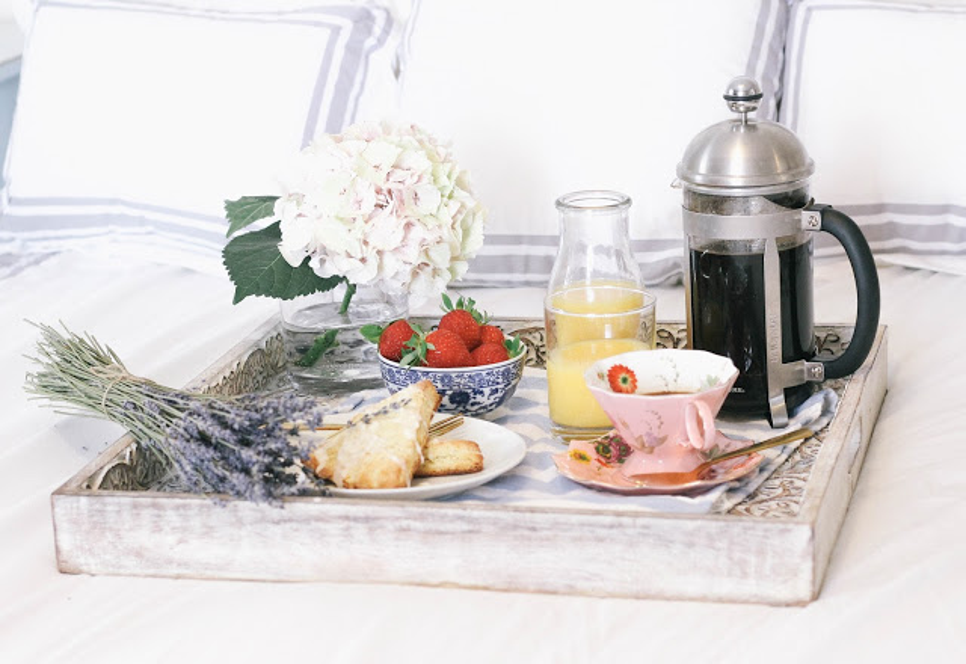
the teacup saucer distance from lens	1.4 m
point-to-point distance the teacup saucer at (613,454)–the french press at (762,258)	0.2 m
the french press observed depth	1.4 m
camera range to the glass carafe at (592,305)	1.5 m
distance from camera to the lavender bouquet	1.3 m
